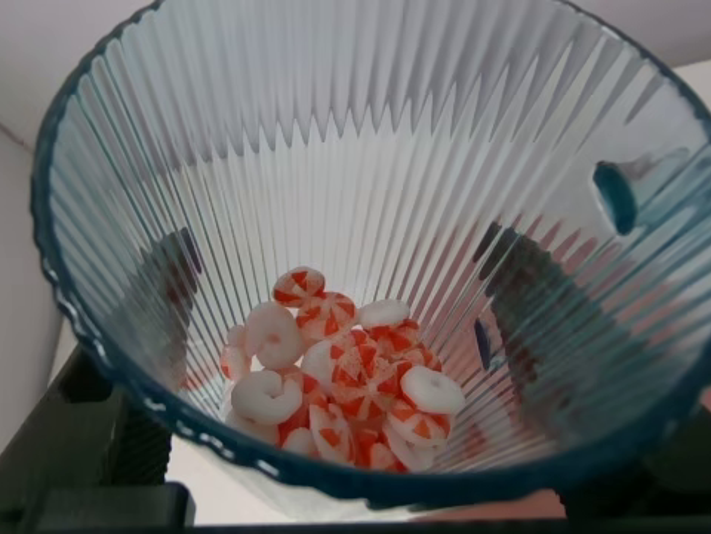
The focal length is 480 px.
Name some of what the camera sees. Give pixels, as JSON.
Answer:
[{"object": "solid", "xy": [344, 377]}]

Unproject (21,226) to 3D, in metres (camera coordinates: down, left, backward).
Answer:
(-0.036, 0.296, -0.391)

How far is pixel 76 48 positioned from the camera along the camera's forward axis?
0.343 m

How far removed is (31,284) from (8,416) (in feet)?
0.372

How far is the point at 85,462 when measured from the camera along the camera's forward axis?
0.205 ft

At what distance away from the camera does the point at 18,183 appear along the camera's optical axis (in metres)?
0.400

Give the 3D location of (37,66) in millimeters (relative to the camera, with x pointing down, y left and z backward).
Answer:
(-161, 253, -352)

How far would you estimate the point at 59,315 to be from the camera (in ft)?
1.337

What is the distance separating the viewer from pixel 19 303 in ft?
1.214

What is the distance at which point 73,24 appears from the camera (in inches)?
12.87

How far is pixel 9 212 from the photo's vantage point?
1.256ft

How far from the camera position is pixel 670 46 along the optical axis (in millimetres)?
387
